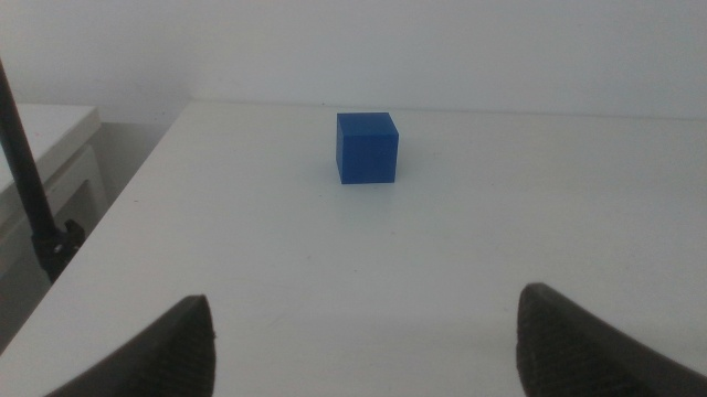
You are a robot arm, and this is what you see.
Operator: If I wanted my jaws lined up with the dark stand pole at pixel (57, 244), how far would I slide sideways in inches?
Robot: left by 10.9
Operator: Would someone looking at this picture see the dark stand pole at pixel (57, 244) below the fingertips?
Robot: no
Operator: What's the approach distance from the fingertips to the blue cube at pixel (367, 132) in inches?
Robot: 13.2
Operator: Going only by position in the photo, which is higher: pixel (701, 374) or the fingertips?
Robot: the fingertips
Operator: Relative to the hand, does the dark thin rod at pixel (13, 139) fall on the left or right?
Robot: left
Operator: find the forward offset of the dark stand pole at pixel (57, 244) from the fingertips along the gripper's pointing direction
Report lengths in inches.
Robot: 12.6
